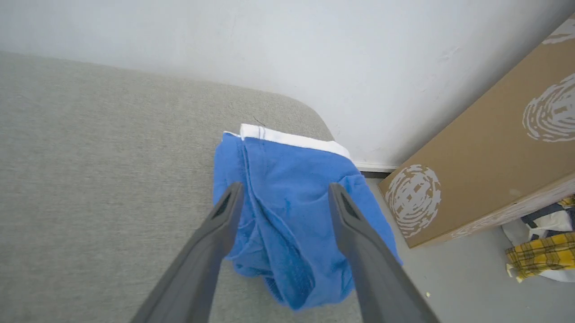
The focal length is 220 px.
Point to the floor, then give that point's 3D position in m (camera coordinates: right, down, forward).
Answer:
(449,291), at (0.460, 0.367, 0.601)

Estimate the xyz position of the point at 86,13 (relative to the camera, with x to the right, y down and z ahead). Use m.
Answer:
(-0.280, -0.209, 0.298)

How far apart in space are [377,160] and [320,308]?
26.35 inches

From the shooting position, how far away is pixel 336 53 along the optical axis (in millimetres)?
424

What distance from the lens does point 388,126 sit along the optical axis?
2.078ft

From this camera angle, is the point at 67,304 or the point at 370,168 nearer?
the point at 67,304

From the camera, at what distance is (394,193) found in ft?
2.391

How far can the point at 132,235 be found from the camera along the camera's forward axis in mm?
163

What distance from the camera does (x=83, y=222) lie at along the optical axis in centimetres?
15.7

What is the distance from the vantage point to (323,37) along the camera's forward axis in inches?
15.54

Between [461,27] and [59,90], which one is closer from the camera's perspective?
[59,90]

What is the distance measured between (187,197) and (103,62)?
12.87 inches

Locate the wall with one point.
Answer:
[269, 45]

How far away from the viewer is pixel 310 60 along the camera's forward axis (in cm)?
42.6

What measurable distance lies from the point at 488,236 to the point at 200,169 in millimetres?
1020

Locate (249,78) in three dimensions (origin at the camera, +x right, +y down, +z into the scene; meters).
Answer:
(-0.068, -0.161, 0.431)

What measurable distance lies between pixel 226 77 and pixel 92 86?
213mm

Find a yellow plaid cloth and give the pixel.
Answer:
(539, 260)

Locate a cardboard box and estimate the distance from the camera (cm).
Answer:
(485, 148), 50.9 cm

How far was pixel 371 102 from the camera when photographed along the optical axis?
1.786 ft

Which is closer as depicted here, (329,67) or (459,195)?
(329,67)
